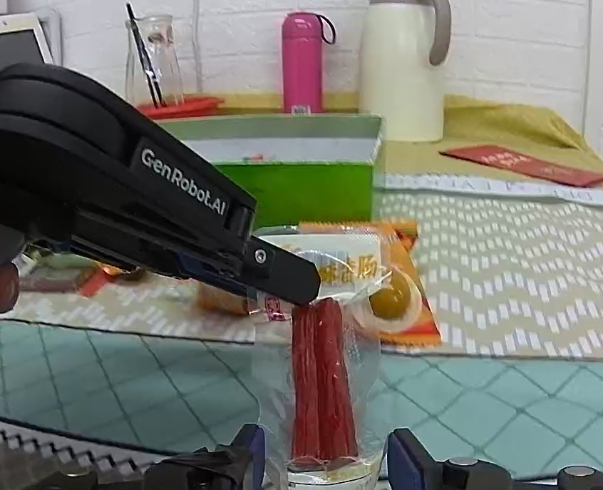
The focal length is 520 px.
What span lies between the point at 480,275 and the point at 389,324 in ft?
0.322

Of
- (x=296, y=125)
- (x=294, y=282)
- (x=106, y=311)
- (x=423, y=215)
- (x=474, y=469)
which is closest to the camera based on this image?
(x=474, y=469)

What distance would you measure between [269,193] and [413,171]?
0.300 metres

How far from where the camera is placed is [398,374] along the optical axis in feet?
0.769

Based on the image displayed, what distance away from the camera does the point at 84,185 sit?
0.126 m

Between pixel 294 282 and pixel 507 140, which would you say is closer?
pixel 294 282

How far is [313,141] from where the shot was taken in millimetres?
528

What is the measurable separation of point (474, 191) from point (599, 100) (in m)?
0.477

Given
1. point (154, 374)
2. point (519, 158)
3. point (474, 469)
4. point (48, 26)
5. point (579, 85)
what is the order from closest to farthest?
point (474, 469), point (154, 374), point (519, 158), point (579, 85), point (48, 26)

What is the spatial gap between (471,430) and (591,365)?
8.3 cm

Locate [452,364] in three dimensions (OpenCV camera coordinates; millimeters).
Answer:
(71, 56, 239)

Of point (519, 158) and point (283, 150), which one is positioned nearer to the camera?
point (283, 150)

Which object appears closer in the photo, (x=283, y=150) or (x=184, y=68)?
(x=283, y=150)

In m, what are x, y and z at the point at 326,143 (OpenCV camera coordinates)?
(0.025, -0.101, 0.526)

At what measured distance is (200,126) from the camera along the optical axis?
21.45 inches

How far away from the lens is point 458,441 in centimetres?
18.9

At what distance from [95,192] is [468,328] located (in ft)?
0.678

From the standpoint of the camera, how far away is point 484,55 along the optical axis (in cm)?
81.2

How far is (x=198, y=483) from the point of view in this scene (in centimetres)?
8.8

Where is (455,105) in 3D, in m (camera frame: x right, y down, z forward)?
(0.249, -0.233, 0.831)

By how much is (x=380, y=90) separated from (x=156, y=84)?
0.351 metres

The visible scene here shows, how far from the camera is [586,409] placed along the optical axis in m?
0.198

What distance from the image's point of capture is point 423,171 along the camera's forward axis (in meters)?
0.589
